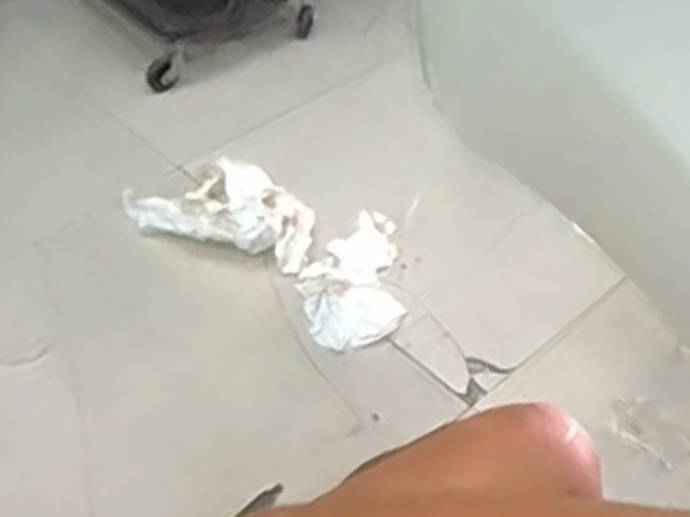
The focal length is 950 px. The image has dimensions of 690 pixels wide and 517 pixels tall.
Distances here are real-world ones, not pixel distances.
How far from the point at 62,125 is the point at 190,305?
1.501 ft

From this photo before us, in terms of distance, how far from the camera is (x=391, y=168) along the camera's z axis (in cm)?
153.2

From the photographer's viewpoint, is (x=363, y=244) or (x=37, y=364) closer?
(x=37, y=364)

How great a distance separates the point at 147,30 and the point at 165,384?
0.69 metres

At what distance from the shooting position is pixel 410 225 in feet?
4.79

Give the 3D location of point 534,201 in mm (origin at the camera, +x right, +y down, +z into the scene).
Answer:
(292, -88, 1483)

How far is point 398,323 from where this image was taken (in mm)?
1308

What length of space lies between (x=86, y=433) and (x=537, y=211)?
74.1 cm

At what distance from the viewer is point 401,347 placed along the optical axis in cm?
130.0

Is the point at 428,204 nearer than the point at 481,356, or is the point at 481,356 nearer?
the point at 481,356

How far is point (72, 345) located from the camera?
4.263 feet

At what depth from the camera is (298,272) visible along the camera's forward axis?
1367 mm

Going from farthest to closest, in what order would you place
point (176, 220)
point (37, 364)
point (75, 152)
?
point (75, 152)
point (176, 220)
point (37, 364)

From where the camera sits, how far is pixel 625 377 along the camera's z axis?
1259mm

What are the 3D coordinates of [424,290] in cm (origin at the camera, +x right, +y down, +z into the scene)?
(11.6, 4.6, 138.1)

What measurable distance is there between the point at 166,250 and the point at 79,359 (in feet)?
0.67

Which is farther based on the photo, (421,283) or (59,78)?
(59,78)

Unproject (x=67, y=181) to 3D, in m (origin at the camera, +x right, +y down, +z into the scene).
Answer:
(-0.439, -0.122, 1.488)

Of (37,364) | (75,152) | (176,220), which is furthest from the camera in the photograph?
(75,152)

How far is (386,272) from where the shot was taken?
4.586ft

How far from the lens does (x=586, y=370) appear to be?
49.59 inches

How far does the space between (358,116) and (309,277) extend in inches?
15.58

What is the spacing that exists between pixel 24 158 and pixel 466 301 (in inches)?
29.97
